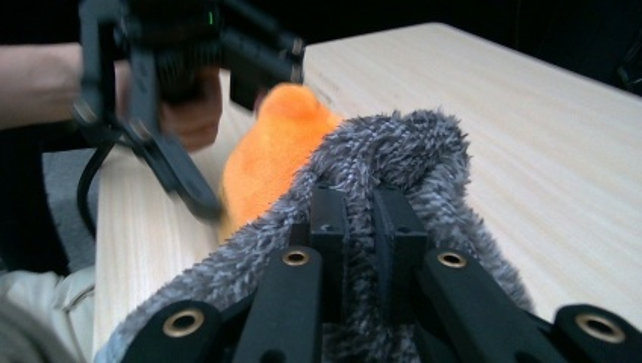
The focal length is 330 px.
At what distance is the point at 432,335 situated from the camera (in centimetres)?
6.2

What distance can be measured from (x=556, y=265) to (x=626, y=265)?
0.154 ft

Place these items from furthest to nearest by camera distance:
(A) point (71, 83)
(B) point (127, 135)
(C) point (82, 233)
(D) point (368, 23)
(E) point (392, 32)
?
1. (C) point (82, 233)
2. (D) point (368, 23)
3. (E) point (392, 32)
4. (A) point (71, 83)
5. (B) point (127, 135)

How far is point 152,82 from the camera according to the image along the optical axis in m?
0.152

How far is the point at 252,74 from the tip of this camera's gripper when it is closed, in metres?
0.108

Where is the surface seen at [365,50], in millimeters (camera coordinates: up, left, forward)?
(218, -75, 549)

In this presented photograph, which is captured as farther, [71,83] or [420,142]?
[71,83]

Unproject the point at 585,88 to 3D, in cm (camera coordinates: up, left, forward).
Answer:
(12.3, -34.9, 43.1)

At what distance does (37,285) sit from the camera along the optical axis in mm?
318

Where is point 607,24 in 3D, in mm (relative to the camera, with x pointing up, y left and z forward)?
(560, -1027, 1172)

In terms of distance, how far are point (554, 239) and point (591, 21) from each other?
139.7 cm

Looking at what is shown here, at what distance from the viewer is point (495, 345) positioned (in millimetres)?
48

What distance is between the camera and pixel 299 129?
5.68 inches

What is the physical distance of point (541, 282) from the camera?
218 millimetres

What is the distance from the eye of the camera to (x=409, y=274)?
0.240ft

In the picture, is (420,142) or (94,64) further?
(94,64)

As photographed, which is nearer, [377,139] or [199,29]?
[377,139]

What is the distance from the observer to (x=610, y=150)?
12.85 inches

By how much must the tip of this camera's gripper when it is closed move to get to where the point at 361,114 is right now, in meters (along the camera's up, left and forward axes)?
(0.086, -0.039, 0.280)

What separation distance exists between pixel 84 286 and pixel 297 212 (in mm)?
318

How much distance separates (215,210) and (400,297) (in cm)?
8.5

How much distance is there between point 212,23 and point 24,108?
0.214 metres

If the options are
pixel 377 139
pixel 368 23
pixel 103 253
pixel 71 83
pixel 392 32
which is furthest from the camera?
pixel 368 23

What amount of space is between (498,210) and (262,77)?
0.213 meters

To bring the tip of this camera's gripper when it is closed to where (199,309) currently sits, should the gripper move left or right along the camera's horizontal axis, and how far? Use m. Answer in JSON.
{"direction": "left", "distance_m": 0.031}

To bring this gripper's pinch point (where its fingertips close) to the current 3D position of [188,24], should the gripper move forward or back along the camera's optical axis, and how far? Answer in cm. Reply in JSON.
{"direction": "forward", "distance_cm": 5.9}

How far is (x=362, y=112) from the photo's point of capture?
15.52 inches
